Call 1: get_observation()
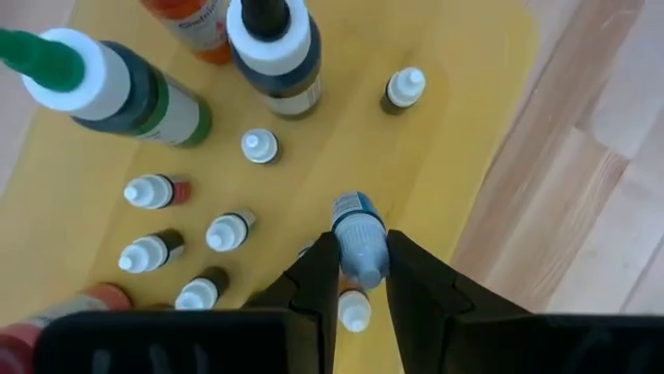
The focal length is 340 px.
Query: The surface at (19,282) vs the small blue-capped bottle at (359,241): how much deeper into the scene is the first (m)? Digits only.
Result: 0.106
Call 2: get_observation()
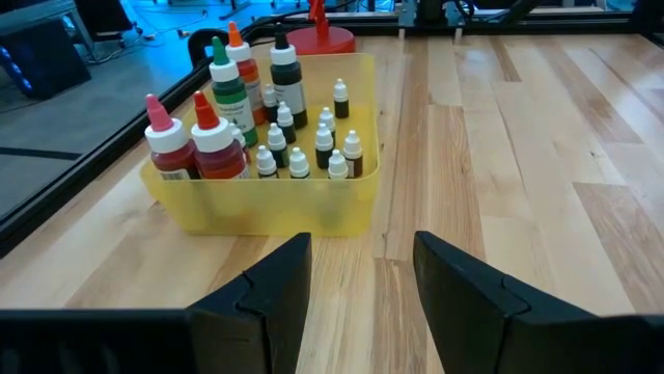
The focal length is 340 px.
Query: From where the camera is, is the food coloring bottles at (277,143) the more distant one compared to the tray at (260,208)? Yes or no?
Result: yes
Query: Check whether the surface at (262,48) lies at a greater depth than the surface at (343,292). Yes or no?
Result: yes
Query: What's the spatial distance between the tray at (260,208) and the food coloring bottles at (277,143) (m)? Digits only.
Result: 0.098
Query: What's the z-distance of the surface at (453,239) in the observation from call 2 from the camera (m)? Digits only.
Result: 0.269
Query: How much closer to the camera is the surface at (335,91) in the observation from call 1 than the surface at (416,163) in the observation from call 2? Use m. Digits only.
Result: 0.145
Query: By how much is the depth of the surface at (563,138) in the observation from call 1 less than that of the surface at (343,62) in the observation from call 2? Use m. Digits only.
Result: 0.214
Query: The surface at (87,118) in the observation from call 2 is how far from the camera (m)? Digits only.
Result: 2.323
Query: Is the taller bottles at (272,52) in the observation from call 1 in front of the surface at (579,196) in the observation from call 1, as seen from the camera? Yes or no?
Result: yes
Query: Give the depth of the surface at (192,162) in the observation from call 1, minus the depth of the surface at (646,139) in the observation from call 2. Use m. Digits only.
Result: -0.150
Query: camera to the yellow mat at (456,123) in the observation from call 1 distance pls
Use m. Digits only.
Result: 0.207
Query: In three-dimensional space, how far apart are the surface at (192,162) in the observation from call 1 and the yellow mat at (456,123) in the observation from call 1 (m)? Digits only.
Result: 0.163
